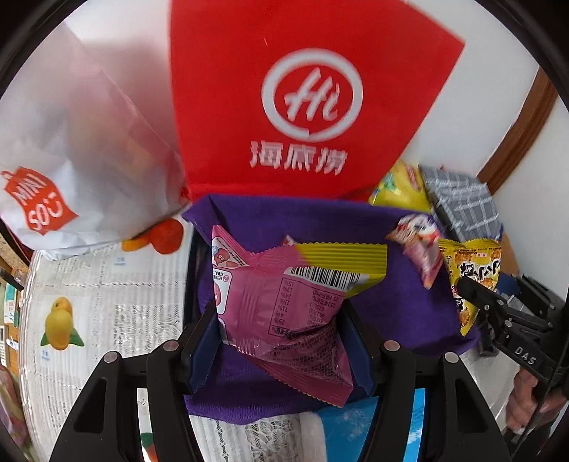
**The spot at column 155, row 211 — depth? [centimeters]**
That's 21.7cm.

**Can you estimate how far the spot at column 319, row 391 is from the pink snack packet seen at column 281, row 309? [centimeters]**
~5.8cm

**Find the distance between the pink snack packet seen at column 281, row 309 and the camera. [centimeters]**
9.0cm, roughly.

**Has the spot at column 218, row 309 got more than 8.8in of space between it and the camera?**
no

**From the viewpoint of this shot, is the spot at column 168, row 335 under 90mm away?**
no

